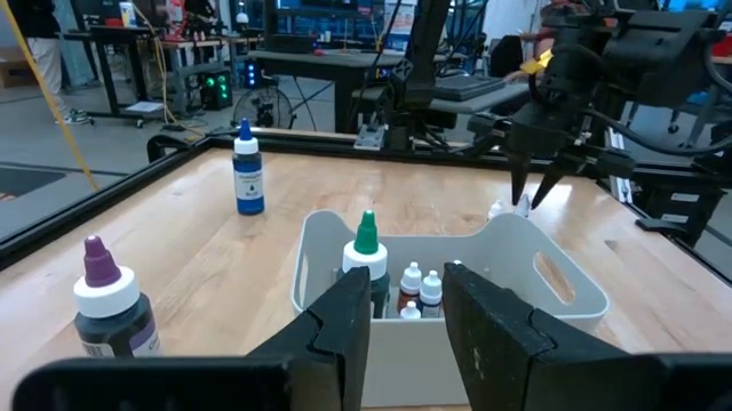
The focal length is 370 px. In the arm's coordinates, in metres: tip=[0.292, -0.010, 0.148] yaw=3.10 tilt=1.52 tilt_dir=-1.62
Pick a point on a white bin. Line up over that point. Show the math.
White bin: pixel (410, 381)
Spot straight below the gripper: below the image
Offset right in the image ≈ 0.023 m
Offset up in the image ≈ 0.073 m
Image right, in the arm's axes = (cos(yaw), sin(yaw)) = (cos(3.10), sin(3.10)) = (-0.999, 0.042)
Image up, in the arm's axes = (-sin(yaw), cos(yaw)) = (-0.042, -0.999)
Move = offset right × image right + offset up × image up = 0.023 × (-0.999, 0.042) + 0.073 × (-0.042, -0.999) = (-0.026, -0.072) m
Target = tip + move = (0.292, -0.010) + (-0.026, -0.072) = (0.266, -0.082) m
Distance to move = √((-0.026)² + (-0.072)²) = 0.077 m
Lined up before the move (within 0.02 m)? 0.077 ≥ 0.02, so no
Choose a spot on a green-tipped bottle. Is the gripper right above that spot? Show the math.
Green-tipped bottle: pixel (364, 251)
Spot straight below the gripper: below the image
Offset right in the image ≈ -0.010 m
Offset up in the image ≈ 0.119 m
Image right, in the arm's axes = (cos(yaw), sin(yaw)) = (cos(3.10), sin(3.10)) = (-0.999, 0.042)
Image up, in the arm's axes = (-sin(yaw), cos(yaw)) = (-0.042, -0.999)
Move = offset right × image right + offset up × image up = -0.010 × (-0.999, 0.042) + 0.119 × (-0.042, -0.999) = (0.005, -0.119) m
Target = tip + move = (0.292, -0.010) + (0.005, -0.119) = (0.297, -0.129) m
Distance to move = √(0.005² + (-0.119)²) = 0.119 m
Lined up (within 0.02 m)? 0.119 ≥ 0.02, so no
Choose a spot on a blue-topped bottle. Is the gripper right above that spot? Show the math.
Blue-topped bottle: pixel (247, 158)
Spot straight below the gripper: below the image
Offset right in the image ≈ -0.149 m
Offset up in the image ≈ 0.326 m
Image right, in the arm's axes = (cos(yaw), sin(yaw)) = (cos(3.10), sin(3.10)) = (-0.999, 0.042)
Image up, in the arm's axes = (-sin(yaw), cos(yaw)) = (-0.042, -0.999)
Move = offset right × image right + offset up × image up = -0.149 × (-0.999, 0.042) + 0.326 × (-0.042, -0.999) = (0.135, -0.332) m
Target = tip + move = (0.292, -0.010) + (0.135, -0.332) = (0.427, -0.342) m
Distance to move = √(0.135² + (-0.332)²) = 0.358 m
Lined up (within 0.02 m)? 0.358 ≥ 0.02, so no
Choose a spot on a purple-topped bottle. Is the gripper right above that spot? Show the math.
Purple-topped bottle: pixel (116, 320)
Spot straight below the gripper: below the image
Offset right in the image ≈ -0.133 m
Offset up in the image ≈ 0.056 m
Image right, in the arm's axes = (cos(yaw), sin(yaw)) = (cos(3.10), sin(3.10)) = (-0.999, 0.042)
Image up, in the arm's axes = (-sin(yaw), cos(yaw)) = (-0.042, -0.999)
Move = offset right × image right + offset up × image up = -0.133 × (-0.999, 0.042) + 0.056 × (-0.042, -0.999) = (0.131, -0.062) m
Target = tip + move = (0.292, -0.010) + (0.131, -0.062) = (0.423, -0.072) m
Distance to move = √(0.131² + (-0.062)²) = 0.145 m
Lined up (within 0.02 m)? 0.145 ≥ 0.02, so no
